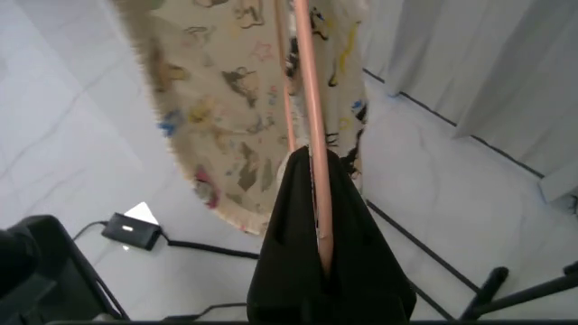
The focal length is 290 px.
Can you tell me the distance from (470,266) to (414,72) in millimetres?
873

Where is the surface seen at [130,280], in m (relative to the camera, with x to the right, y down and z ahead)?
(-0.555, 0.418, 1.040)

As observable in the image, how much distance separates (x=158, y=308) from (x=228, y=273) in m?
0.253

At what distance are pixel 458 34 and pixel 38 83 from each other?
2.154 meters

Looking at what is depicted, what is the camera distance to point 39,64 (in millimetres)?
1749

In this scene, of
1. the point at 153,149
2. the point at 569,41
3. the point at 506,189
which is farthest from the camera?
the point at 153,149

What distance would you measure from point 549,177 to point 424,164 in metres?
0.464

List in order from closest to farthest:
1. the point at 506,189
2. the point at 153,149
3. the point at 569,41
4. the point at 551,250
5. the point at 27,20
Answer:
the point at 569,41
the point at 551,250
the point at 506,189
the point at 153,149
the point at 27,20

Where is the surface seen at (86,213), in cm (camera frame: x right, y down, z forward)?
(-81.7, 20.4, 118.9)

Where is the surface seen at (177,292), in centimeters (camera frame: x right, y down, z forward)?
(-37.7, 45.1, 101.4)

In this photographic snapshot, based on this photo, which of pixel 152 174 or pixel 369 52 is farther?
pixel 369 52

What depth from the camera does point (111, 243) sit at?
3.653 ft

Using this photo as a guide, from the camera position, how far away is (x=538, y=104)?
1042 mm

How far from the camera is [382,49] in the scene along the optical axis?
1433mm

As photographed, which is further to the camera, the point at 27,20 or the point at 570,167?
the point at 27,20

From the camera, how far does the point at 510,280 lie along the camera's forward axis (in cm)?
99.1

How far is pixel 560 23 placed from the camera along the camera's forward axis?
0.859 meters

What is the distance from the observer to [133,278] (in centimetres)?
104.3

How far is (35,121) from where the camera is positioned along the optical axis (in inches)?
58.51

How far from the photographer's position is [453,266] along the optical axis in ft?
3.363

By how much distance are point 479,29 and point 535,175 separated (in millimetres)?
657

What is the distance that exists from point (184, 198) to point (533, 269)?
1331mm

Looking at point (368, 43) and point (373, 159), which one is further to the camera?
point (368, 43)
